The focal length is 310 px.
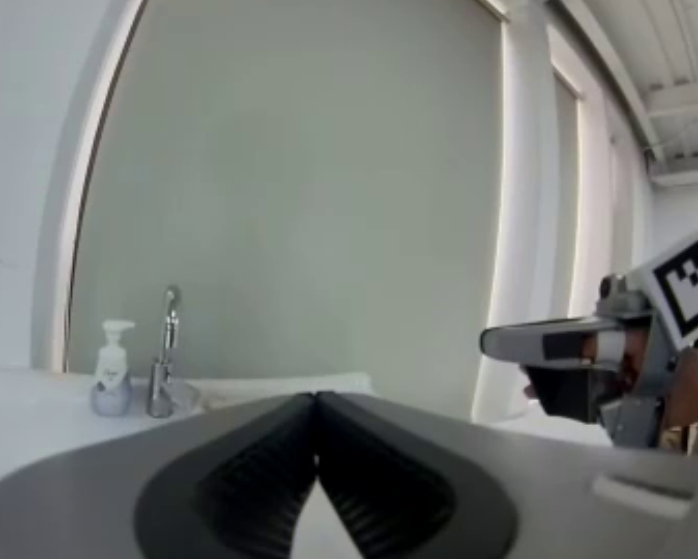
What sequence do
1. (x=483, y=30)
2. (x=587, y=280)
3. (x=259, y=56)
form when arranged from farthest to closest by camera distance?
(x=587, y=280) → (x=483, y=30) → (x=259, y=56)

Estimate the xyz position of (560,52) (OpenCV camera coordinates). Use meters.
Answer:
(1.404, -1.389, 1.530)

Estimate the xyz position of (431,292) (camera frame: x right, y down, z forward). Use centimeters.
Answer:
(30.8, 5.2, 116.2)

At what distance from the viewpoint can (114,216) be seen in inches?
23.18

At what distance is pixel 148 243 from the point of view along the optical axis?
63.7cm

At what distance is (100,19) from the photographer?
37.8cm

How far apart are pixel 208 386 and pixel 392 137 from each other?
0.920 meters

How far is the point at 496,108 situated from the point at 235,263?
4.549 ft

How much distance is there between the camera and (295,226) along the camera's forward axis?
83.7 cm

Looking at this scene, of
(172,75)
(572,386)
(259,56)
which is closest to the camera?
(572,386)

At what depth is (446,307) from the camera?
121.8 cm

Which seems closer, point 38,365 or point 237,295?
point 38,365

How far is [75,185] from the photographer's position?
52.0cm

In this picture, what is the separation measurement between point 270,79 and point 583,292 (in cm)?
228.5

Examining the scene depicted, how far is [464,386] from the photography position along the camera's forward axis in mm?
1356

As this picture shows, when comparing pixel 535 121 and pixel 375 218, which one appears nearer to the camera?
pixel 375 218

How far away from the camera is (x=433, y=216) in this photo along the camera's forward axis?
3.706 feet

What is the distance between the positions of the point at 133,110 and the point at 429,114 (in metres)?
0.995

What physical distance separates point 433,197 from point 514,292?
0.596m

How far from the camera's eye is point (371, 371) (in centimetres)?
104.0

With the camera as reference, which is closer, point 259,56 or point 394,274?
point 259,56

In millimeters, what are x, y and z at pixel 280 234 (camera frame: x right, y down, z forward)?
(-183, -119, 817)

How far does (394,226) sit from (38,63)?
1.039m
